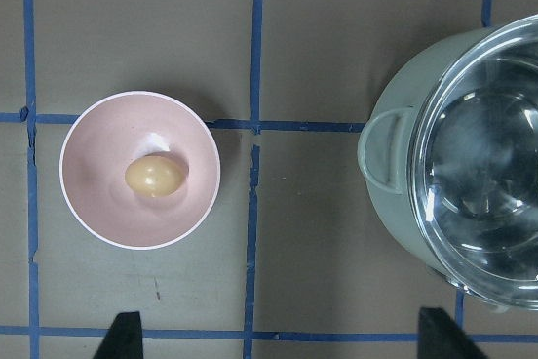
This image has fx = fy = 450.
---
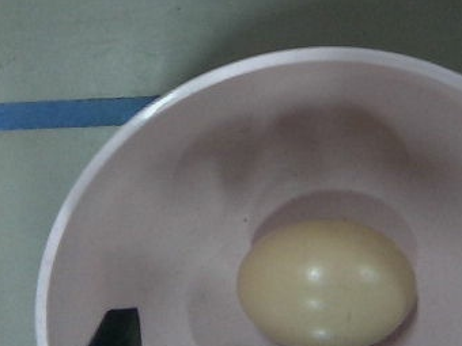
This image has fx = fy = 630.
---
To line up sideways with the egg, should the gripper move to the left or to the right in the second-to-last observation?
left
